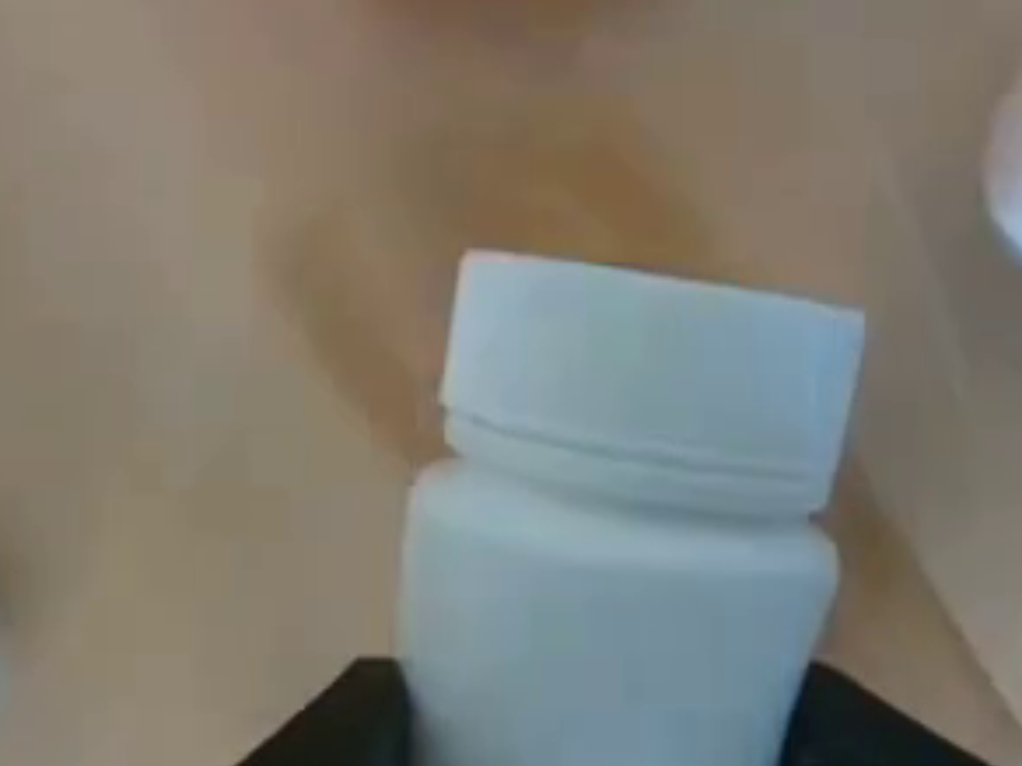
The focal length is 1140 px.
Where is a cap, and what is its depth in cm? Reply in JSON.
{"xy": [638, 383], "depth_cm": 8.5}
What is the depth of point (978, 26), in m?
0.120
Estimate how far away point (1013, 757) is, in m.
0.136
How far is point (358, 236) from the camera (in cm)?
13.1
